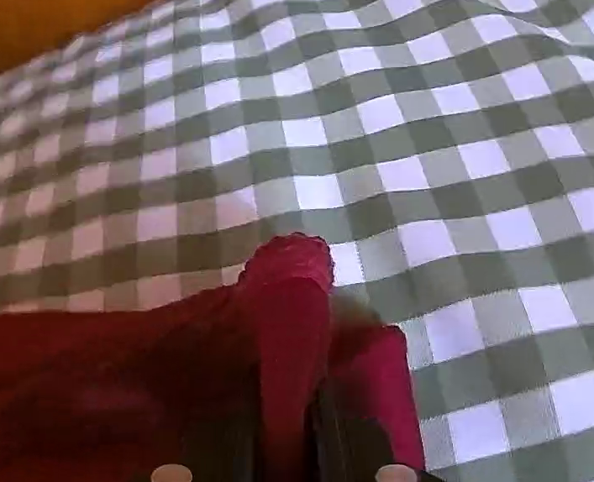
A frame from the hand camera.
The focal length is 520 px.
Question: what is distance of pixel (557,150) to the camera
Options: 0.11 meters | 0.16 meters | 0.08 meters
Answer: 0.16 meters

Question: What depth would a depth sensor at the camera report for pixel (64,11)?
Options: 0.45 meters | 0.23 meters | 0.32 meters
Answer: 0.32 meters

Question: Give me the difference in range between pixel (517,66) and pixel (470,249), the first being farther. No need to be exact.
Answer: 0.03 meters

